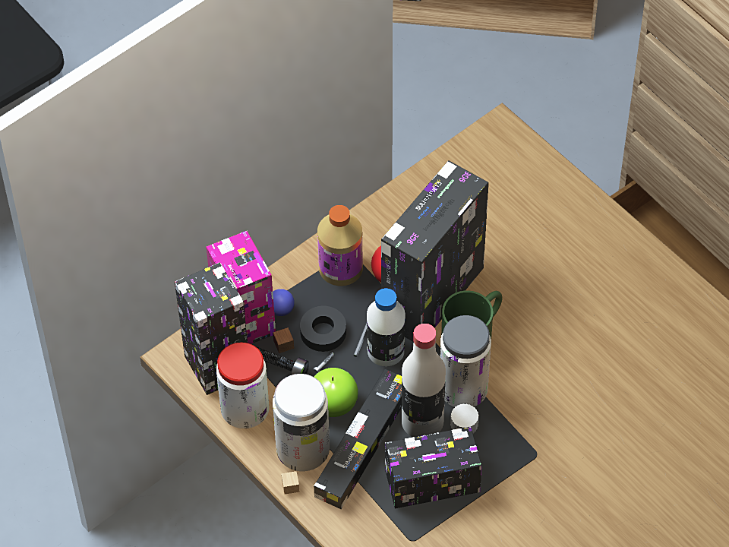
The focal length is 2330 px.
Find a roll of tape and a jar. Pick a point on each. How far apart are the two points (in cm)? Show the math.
Roll of tape: at (326, 339), depth ≈ 336.3 cm
Jar: at (301, 422), depth ≈ 315.1 cm
Offset in the image plane ≈ 11.1 cm
Depth offset = 336.3 - 315.1 = 21.2 cm
Straight-line distance = √(offset in the image plane² + depth offset²) = √(11.1² + 21.2²) = 23.9 cm
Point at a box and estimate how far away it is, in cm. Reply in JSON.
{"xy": [209, 320], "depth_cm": 318.8}
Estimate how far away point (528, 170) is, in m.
3.558
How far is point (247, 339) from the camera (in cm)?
336.6
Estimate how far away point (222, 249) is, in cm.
328.8
